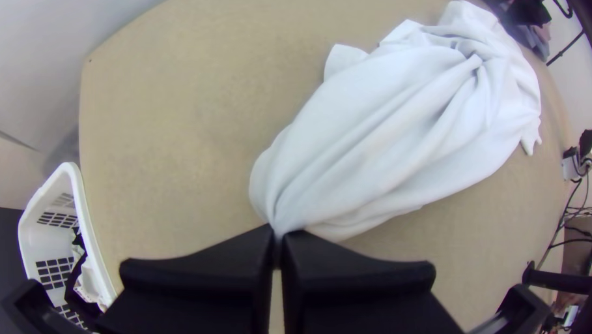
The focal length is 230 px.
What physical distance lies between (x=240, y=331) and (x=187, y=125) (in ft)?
0.81

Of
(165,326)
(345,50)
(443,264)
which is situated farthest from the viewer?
(345,50)

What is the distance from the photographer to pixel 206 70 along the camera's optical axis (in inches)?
9.78

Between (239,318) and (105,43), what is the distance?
20.15 inches

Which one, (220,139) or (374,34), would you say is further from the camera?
(374,34)

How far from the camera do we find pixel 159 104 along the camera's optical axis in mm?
240

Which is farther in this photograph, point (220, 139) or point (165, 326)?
point (220, 139)

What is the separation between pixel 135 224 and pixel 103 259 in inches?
3.41

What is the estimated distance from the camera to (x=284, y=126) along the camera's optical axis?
234 millimetres

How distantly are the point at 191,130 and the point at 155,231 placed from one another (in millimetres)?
123

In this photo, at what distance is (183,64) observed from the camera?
0.825 feet

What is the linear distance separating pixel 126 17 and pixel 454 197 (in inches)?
24.54

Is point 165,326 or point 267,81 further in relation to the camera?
point 267,81

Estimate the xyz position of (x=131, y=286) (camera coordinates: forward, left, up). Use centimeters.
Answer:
(3.4, 3.6, -2.6)

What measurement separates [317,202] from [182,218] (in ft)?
0.57

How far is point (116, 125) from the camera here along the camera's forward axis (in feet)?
0.77

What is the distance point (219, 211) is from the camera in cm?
21.7

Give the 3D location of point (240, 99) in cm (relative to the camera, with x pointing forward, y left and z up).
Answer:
(24.0, 6.1, 7.6)

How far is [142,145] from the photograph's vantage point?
0.23 meters

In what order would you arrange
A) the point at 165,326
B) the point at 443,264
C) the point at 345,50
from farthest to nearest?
1. the point at 345,50
2. the point at 443,264
3. the point at 165,326

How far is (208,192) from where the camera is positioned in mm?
220

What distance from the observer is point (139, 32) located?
269 millimetres

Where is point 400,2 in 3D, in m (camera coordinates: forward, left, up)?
(0.282, -0.188, 0.282)
